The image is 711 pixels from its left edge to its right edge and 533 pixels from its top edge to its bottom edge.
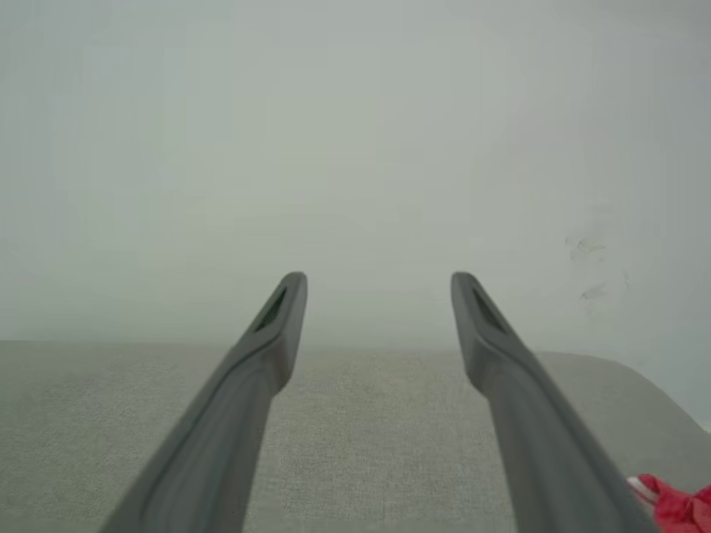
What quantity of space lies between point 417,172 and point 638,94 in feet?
1.117

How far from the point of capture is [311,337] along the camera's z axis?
2.255ft

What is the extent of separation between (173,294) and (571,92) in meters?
0.752

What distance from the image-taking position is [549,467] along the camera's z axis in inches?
2.32

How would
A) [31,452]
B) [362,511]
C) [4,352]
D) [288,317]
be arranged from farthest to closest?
[4,352] → [31,452] → [362,511] → [288,317]

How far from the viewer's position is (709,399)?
638mm

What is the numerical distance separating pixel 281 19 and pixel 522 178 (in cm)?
43.4

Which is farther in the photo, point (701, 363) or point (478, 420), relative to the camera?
point (701, 363)

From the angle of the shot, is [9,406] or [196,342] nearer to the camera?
[9,406]

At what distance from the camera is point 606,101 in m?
0.506

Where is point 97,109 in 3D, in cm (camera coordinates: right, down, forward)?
(-42.5, -26.0, 60.2)

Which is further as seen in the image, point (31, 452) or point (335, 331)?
point (335, 331)

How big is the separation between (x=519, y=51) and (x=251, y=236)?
20.04 inches

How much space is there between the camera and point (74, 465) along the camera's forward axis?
1.047 ft

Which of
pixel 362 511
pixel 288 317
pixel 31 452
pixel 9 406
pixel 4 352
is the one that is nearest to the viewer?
pixel 288 317

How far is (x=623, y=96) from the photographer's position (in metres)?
0.500

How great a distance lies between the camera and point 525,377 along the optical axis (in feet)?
0.237

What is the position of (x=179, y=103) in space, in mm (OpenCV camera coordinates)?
(-280, -260, 582)

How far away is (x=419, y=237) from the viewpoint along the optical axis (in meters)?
0.608

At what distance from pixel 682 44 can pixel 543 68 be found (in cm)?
19.6

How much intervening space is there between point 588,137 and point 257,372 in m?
0.623

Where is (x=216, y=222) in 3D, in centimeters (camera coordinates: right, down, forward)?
(-24.1, -7.7, 64.1)

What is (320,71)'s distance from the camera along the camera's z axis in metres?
0.542
